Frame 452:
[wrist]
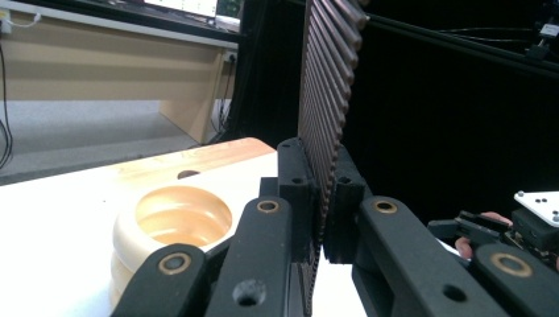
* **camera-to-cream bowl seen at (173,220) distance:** 26 cm.
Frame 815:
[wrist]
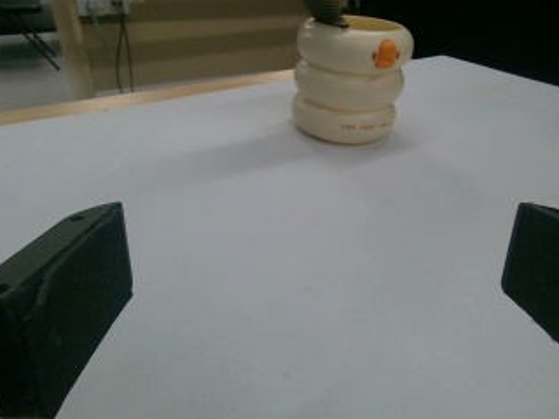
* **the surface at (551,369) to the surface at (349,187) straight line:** 17 cm.
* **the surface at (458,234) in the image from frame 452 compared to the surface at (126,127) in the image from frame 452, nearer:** The surface at (458,234) in the image from frame 452.
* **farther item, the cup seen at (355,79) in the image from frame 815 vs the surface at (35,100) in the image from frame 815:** The surface at (35,100) in the image from frame 815.
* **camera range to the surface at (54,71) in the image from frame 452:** 122 cm.
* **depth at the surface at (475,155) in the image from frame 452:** 102 cm.
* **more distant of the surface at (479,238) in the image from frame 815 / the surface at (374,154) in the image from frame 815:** The surface at (374,154) in the image from frame 815.
